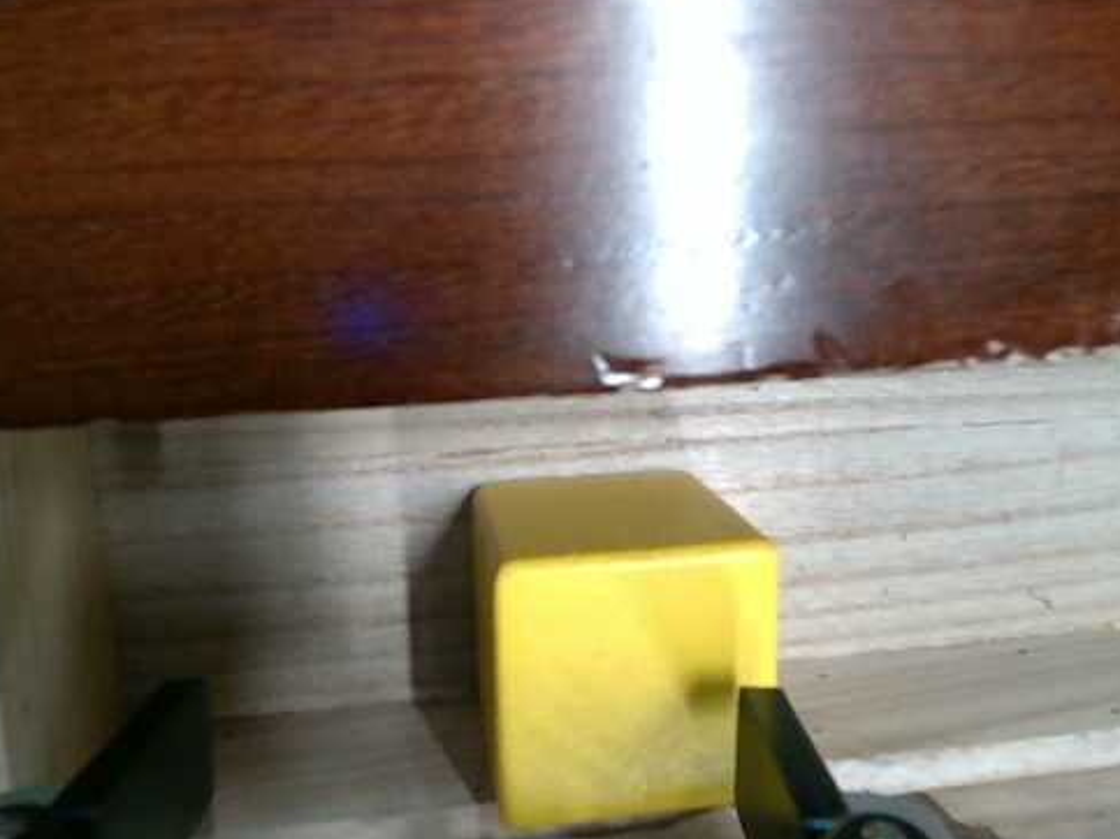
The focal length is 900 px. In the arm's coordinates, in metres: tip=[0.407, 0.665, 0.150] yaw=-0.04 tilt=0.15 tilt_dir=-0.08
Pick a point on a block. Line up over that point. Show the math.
Block: pixel (624, 587)
Going straight down, the gripper lands at: (482, 707)
Gap right in the image ≈ 0.023 m
Gap up in the image ≈ 0.026 m
Image right, in the arm's axes = (cos(yaw), sin(yaw)) = (cos(-0.04), sin(-0.04)) = (0.999, -0.040)
Image up, in the arm's axes = (-sin(yaw), cos(yaw)) = (0.040, 0.999)
Move = gap right · image right + gap up · image up = 0.023 · (0.999, -0.040) + 0.026 · (0.040, 0.999) = (0.024, 0.025) m
New position = tip + move = (0.407, 0.665) + (0.024, 0.025) = (0.431, 0.690) m
Length of the move = √(0.024² + 0.025²) = 0.035 m
Lined up already (within 0.02 m)? 0.035 ≥ 0.02, so no
